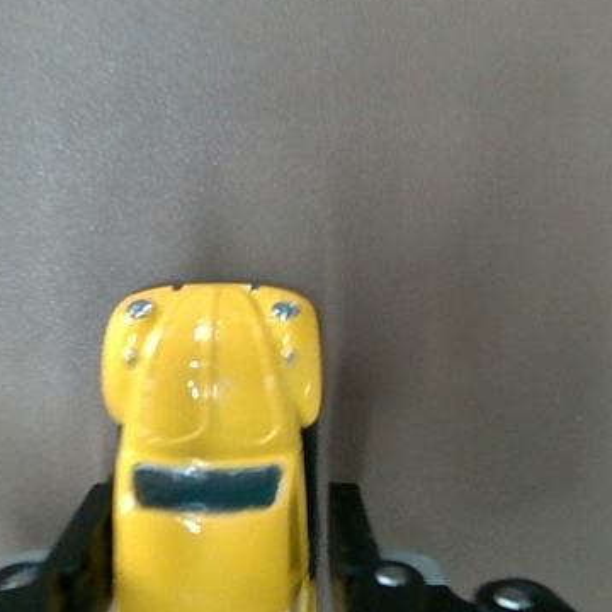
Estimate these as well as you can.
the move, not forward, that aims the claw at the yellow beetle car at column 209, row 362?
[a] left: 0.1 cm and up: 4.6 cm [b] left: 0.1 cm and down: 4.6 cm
a
